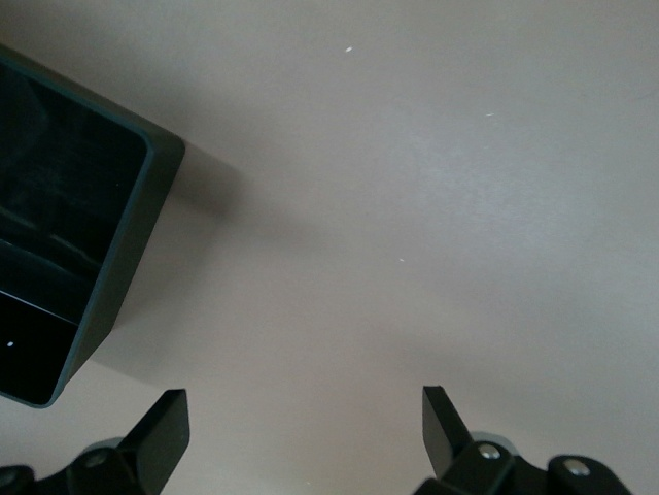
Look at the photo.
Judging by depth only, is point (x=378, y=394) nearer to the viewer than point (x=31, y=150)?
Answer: Nope.
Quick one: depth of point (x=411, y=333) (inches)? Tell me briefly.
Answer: Roughly 16.1 inches.
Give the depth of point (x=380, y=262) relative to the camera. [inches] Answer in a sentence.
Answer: It's roughly 15.3 inches from the lens.
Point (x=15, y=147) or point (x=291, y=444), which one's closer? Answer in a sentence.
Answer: Point (x=15, y=147) is nearer the lens.
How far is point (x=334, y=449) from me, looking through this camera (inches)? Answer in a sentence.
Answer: It's 17.5 inches away.
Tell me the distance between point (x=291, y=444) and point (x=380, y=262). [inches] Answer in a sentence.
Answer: I'd say 9.1 inches.
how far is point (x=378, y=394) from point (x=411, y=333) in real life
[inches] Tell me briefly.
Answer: 3.1 inches or so.
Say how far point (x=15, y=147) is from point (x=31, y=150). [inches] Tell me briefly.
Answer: Roughly 0.5 inches in a straight line.
